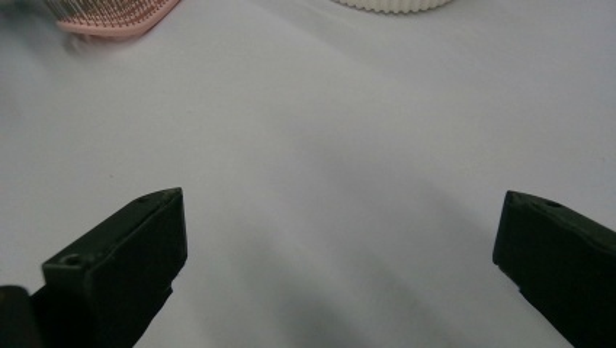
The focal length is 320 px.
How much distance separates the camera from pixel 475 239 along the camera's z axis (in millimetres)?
137

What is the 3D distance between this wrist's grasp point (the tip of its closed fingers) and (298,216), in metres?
0.043

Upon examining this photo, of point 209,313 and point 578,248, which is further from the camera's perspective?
point 209,313

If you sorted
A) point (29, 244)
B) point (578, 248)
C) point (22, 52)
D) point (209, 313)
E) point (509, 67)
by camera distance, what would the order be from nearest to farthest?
point (578, 248)
point (209, 313)
point (29, 244)
point (509, 67)
point (22, 52)

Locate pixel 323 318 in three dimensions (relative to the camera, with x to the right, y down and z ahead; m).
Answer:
(0.006, 0.057, 0.124)

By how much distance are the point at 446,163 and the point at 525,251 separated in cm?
8.5

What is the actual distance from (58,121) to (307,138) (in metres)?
0.165

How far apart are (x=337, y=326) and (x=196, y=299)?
0.060 meters

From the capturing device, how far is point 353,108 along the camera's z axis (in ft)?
0.614

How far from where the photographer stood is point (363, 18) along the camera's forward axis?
0.238 meters

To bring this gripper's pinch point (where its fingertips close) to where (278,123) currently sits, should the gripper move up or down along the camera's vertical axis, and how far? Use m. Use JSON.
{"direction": "up", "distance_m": 0.036}

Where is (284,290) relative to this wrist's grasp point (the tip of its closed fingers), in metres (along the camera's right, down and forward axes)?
(-0.019, 0.042, 0.019)

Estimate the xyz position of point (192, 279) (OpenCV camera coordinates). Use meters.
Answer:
(-0.050, 0.046, 0.138)

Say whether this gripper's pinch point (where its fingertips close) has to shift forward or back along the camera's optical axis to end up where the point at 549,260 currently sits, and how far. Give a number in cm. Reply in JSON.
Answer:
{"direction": "back", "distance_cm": 3.9}

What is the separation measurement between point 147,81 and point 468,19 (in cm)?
23.2

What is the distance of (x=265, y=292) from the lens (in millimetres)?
132

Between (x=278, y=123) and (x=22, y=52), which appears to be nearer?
(x=278, y=123)

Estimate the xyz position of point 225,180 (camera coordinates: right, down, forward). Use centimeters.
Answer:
(-4.3, 0.4, 16.6)

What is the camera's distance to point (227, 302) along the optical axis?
0.131 m

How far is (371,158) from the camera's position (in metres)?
0.166

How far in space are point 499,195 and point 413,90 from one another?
7.9 centimetres

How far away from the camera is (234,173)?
0.168m

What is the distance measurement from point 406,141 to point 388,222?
0.050 meters

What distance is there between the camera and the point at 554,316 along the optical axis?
7.3 centimetres

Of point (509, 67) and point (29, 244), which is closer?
point (29, 244)

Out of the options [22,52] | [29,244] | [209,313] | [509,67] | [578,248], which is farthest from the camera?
[22,52]

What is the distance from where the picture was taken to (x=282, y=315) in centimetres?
12.6
